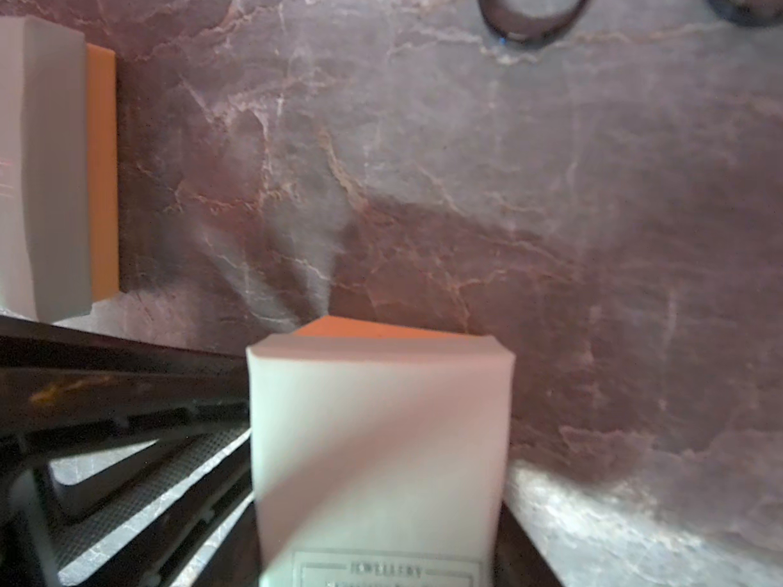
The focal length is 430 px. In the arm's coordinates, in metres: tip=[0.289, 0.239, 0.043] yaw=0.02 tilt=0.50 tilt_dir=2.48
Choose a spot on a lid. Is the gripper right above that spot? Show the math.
Lid: pixel (381, 438)
Where the gripper would land: (370, 526)
Gap right in the image ≈ 0.007 m
Gap up in the image ≈ 0.026 m
Image right, in the arm's axes = (cos(yaw), sin(yaw)) = (cos(0.02), sin(0.02)) = (1.000, 0.020)
Image up, in the arm's axes = (-sin(yaw), cos(yaw)) = (-0.020, 1.000)
Move = gap right × image right + gap up × image up = 0.007 × (1.000, 0.020) + 0.026 × (-0.020, 1.000) = (0.006, 0.026) m
New position = tip + move = (0.289, 0.239) + (0.006, 0.026) = (0.295, 0.265) m
Distance to move = √(0.006² + 0.026²) = 0.027 m
Lined up (within 0.02 m)? 0.027 ≥ 0.02, so no
